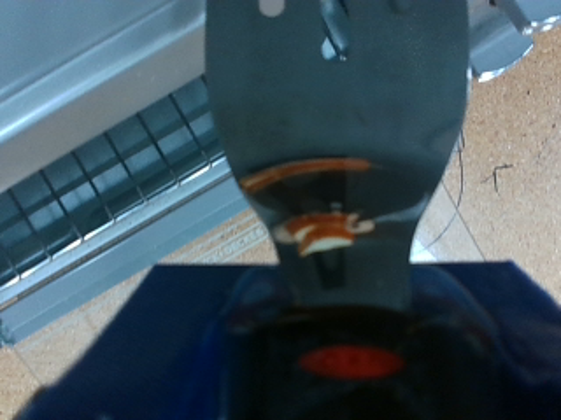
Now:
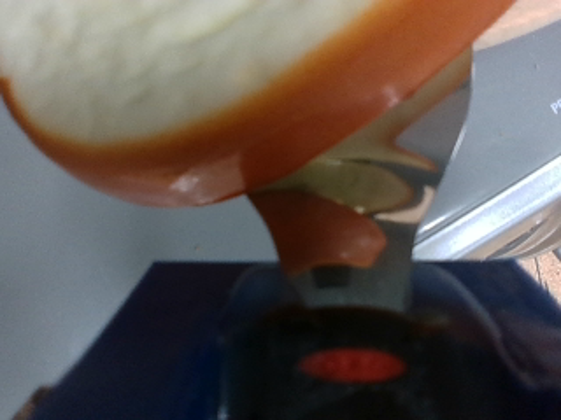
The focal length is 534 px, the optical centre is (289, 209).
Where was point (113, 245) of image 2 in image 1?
out of view
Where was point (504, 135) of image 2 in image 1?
out of view
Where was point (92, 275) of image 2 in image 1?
out of view
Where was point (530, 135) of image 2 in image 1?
out of view
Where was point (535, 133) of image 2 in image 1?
out of view
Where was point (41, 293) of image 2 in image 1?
out of view
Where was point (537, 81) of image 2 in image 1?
out of view
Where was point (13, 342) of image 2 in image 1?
out of view
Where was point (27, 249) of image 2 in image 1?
out of view
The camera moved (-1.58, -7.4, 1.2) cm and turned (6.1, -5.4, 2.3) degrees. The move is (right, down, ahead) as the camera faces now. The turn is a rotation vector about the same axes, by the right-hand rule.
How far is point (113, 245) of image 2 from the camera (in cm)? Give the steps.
Same point in image 1: out of view, so can't triangulate
Depth by eye: about 14.8 cm
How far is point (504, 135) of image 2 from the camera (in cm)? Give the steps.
Same point in image 1: out of view, so can't triangulate
Depth by eye: about 14.2 cm
